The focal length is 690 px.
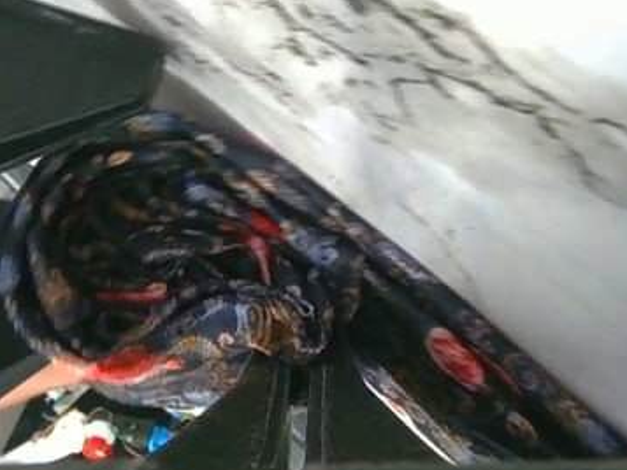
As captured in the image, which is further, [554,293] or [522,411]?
[522,411]

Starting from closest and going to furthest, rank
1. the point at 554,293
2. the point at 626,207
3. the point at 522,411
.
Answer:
the point at 626,207, the point at 554,293, the point at 522,411

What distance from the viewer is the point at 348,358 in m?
0.12

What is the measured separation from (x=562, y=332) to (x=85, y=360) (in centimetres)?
8.0

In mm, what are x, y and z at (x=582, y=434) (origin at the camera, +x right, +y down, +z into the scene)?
(44, 32, 109)

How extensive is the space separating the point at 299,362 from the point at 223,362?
0.58 inches

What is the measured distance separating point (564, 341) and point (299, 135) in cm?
5.0

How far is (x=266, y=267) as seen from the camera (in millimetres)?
122

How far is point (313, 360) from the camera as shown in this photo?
0.387ft

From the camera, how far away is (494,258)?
0.09 metres

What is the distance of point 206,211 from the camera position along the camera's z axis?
0.407ft

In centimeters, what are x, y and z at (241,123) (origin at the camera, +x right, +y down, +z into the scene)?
(-1.2, -1.9, 12.0)

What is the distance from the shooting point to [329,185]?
0.371 ft

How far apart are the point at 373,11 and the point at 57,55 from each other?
0.06m

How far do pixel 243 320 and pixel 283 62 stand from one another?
0.151ft

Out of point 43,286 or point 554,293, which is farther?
point 43,286

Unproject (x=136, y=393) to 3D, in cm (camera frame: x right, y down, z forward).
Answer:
(-3.3, 3.0, 12.9)

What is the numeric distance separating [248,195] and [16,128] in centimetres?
3.9

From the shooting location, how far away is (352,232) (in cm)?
11.6

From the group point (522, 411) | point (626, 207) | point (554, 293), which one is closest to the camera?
point (626, 207)

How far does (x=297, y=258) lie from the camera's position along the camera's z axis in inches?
4.80

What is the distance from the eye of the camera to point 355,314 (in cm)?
12.7

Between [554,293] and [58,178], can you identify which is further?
[58,178]
